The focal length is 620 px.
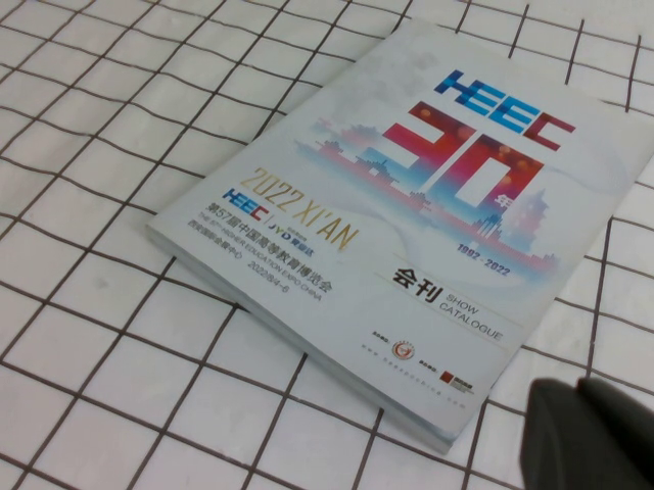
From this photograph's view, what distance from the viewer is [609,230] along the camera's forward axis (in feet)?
1.320

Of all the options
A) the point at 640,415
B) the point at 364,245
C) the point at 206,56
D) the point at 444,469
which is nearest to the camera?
the point at 640,415

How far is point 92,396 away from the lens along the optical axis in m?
0.315

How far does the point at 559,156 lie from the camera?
429 millimetres

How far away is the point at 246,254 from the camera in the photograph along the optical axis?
14.19 inches

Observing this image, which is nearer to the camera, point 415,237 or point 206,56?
point 415,237

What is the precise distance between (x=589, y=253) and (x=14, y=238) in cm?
34.8

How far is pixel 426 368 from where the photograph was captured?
32.3 cm

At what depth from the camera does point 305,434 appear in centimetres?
31.1

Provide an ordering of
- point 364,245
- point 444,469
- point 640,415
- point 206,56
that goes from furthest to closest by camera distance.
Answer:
point 206,56, point 364,245, point 444,469, point 640,415

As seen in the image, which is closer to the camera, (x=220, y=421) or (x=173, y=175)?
(x=220, y=421)

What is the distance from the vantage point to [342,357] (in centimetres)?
32.5

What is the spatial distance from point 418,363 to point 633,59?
351mm

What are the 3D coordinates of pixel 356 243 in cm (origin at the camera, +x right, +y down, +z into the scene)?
(1.9, -0.9, 37.1)

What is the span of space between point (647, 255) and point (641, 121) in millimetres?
124

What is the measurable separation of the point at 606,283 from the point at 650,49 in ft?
0.841

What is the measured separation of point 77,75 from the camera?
17.75 inches

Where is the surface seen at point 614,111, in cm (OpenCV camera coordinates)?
(21.4, -10.9, 46.3)

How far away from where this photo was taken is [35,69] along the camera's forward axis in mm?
448

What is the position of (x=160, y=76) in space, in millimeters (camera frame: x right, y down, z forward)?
(-121, -135, 460)

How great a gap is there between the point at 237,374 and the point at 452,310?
0.403 feet

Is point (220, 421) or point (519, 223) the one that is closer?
point (220, 421)

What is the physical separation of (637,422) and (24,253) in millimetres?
348
